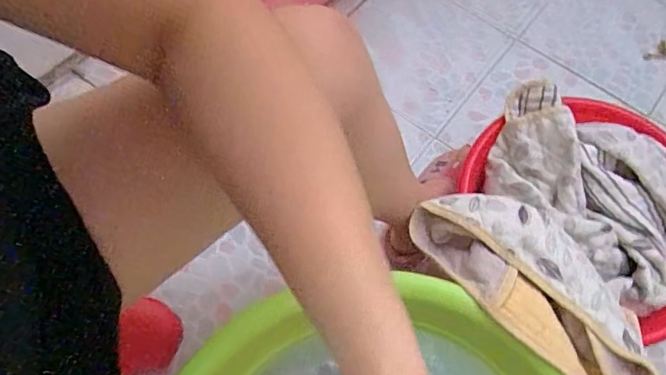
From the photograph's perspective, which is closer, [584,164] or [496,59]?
[584,164]

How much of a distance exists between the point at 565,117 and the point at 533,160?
0.236ft

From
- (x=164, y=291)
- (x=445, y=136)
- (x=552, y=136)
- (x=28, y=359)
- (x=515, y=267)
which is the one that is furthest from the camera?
(x=445, y=136)

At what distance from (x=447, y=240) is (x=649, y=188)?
298 mm

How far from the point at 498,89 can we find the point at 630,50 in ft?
0.928

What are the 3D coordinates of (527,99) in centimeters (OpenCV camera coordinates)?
(28.4, -12.7, 66.3)

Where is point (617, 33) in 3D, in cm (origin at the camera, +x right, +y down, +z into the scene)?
(57.1, -30.7, 90.0)

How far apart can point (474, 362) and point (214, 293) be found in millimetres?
391

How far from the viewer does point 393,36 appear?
3.398 ft

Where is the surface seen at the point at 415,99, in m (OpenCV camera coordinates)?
(0.164, -0.167, 0.905)

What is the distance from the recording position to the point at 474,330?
52.1 cm

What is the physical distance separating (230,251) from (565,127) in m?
0.517

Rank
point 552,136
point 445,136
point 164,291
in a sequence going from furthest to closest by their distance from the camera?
point 445,136, point 164,291, point 552,136

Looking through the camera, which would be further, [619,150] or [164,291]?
[164,291]

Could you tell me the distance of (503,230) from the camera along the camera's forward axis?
556 mm

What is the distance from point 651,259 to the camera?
1.921ft

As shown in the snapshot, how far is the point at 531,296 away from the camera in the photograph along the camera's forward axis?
0.518 meters

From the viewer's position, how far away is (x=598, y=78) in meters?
0.887

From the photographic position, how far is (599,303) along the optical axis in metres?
0.502

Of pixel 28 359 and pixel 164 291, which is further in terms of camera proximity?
pixel 164 291

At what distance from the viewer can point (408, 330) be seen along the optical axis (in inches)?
8.83

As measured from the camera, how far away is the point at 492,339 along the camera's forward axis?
0.510 meters

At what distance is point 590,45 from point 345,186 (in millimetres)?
878
